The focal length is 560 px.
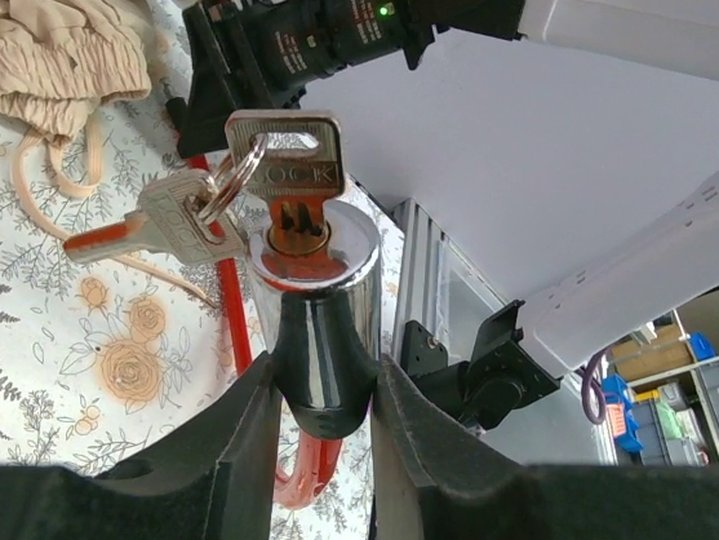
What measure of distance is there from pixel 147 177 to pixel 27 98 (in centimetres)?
10.0

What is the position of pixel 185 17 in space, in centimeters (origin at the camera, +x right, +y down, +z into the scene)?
(-12.1, -17.5, 38.5)

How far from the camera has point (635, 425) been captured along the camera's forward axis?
3.78 metres

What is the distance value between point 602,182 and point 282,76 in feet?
1.61

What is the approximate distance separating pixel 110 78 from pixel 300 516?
1.099ft

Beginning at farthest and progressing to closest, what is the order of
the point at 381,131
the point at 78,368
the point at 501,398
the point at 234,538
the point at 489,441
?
the point at 381,131 → the point at 489,441 → the point at 501,398 → the point at 78,368 → the point at 234,538

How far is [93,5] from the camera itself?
36.9 cm

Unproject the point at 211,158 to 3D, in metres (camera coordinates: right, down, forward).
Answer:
(-0.132, -0.099, 0.491)

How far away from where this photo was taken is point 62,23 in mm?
357

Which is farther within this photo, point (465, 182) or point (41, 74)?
point (465, 182)

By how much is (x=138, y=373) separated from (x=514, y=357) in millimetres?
298

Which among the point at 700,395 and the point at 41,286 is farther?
the point at 700,395

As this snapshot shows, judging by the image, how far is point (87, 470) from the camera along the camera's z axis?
0.30 m

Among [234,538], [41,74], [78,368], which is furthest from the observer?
[41,74]

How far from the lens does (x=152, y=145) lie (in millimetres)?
446

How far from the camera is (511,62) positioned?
0.64 m

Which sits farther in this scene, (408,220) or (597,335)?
(408,220)

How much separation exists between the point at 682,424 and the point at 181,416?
4.15m

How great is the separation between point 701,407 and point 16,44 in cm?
429.9

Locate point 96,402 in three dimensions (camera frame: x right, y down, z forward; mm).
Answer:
(-157, 79, 319)

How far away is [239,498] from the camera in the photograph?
7.4 cm

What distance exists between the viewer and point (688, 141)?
0.67 metres

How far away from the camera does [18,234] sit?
0.33m
